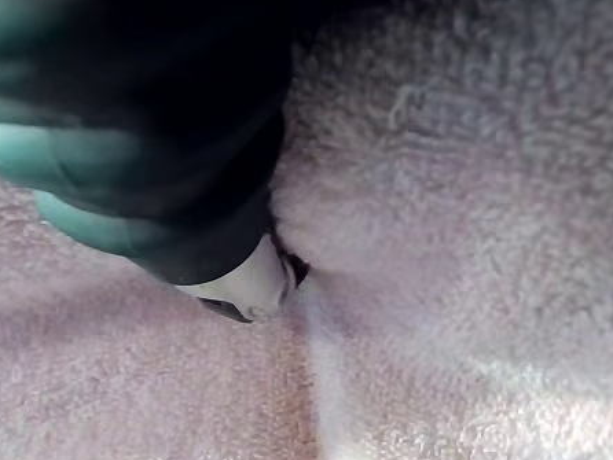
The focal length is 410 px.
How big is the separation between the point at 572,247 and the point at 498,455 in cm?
5.7

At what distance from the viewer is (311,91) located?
0.073m

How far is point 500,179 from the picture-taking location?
0.082 m

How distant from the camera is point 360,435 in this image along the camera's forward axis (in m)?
0.110

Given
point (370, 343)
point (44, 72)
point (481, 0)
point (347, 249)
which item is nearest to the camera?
point (44, 72)

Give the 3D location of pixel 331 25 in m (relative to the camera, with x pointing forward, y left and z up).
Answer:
(0.067, -0.004, 0.032)

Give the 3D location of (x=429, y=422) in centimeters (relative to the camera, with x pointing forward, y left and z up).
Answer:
(10.9, -3.3, -5.1)

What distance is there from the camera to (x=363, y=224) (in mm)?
87

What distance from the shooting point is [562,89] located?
0.071 metres

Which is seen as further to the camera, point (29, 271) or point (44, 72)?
point (29, 271)

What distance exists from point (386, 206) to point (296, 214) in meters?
0.019

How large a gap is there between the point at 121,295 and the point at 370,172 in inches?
3.13

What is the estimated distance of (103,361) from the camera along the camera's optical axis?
11.5 centimetres

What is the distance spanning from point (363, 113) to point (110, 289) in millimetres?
85

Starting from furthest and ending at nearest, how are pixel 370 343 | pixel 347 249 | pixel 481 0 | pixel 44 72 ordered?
1. pixel 370 343
2. pixel 347 249
3. pixel 481 0
4. pixel 44 72

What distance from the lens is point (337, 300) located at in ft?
0.364

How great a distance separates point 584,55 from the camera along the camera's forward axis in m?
0.068

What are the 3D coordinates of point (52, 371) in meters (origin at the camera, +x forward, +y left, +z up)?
(0.114, 0.070, -0.039)

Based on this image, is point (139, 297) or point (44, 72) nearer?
point (44, 72)

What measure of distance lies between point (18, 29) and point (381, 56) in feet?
0.171

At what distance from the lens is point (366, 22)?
69 mm

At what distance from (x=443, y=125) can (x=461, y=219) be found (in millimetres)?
23

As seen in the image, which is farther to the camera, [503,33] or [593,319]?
[593,319]
